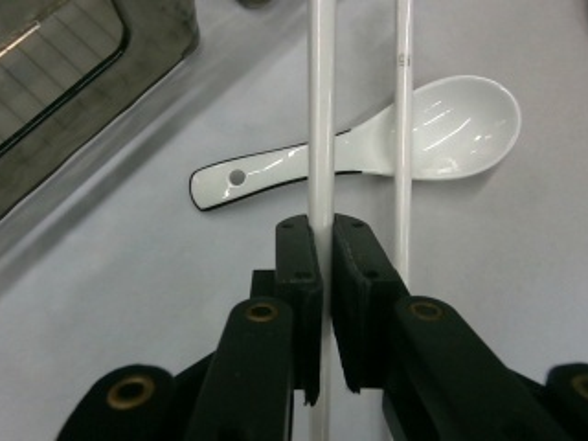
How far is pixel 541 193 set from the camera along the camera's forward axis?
0.18m

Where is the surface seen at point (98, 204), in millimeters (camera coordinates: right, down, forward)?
(-78, -6, 157)

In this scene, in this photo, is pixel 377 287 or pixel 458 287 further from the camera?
pixel 458 287

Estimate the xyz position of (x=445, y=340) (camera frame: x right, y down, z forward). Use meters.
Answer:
(0.024, 0.019, 0.062)

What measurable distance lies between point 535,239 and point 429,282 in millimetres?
54

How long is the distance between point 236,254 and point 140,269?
3.7cm

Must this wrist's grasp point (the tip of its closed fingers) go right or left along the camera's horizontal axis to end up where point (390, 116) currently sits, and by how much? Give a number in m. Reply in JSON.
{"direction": "right", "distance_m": 0.032}

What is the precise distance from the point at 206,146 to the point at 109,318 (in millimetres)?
78

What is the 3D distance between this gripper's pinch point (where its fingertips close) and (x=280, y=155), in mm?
56

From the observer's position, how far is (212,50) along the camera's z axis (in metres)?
0.18

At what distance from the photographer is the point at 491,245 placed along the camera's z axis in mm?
173

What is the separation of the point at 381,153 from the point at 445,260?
0.173 feet

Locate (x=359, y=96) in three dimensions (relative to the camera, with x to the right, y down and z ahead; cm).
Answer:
(2.9, -5.6, 18.1)

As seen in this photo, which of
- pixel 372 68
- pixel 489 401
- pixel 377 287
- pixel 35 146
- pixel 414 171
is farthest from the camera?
pixel 372 68

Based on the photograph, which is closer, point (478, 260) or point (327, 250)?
point (327, 250)

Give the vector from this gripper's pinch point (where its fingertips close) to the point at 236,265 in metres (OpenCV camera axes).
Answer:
(-0.030, 0.010, 0.045)

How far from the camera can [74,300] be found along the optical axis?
0.488 ft

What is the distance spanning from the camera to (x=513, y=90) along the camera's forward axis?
0.19 m

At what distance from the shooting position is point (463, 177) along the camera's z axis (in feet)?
0.54

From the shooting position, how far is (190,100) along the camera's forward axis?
17.1cm

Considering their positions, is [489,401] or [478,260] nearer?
[489,401]

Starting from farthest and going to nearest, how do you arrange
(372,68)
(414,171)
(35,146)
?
(372,68) → (414,171) → (35,146)

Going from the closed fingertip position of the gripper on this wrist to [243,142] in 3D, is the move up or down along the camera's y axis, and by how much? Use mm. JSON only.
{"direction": "up", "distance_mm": 41}

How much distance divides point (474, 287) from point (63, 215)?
17.0cm

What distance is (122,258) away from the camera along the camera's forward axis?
0.15 meters

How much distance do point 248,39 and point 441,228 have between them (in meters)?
0.12

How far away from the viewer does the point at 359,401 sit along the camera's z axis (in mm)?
150
